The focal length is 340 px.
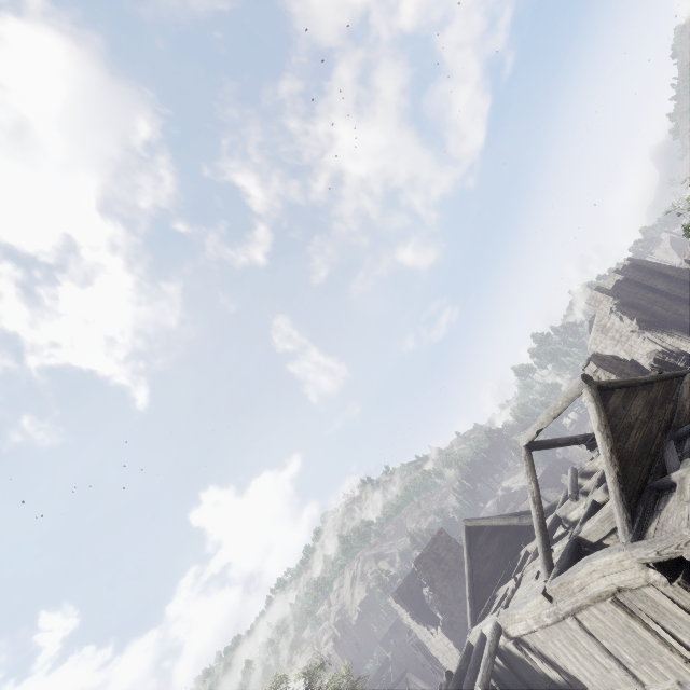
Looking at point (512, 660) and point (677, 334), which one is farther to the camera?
point (677, 334)

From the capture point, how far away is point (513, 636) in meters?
13.8

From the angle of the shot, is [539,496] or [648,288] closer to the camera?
[539,496]

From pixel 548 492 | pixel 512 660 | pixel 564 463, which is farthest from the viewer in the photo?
pixel 564 463

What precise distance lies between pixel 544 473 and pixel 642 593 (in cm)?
4652

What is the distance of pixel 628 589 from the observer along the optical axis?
344 inches

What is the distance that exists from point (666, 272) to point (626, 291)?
271 inches

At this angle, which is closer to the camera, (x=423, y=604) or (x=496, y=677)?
(x=496, y=677)

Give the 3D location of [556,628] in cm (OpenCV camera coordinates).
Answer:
(723, 966, 1177)

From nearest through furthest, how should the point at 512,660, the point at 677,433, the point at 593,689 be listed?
the point at 677,433, the point at 593,689, the point at 512,660

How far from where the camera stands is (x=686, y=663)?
328 inches

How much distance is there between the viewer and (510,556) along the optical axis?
20.6m

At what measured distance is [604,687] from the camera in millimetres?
11141

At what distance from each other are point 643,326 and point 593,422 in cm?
1928

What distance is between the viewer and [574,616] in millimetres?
10836

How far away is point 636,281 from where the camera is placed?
29.9 meters

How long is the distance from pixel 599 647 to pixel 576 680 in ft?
10.6

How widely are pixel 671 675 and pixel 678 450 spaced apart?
5.76 meters

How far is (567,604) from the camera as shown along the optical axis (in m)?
10.7

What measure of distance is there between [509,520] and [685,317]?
21.7 meters

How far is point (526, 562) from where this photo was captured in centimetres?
1638

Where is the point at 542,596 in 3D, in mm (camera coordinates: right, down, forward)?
(6644, 8454, 11586)

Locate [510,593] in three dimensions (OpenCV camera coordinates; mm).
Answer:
(7368, 11064, 15359)
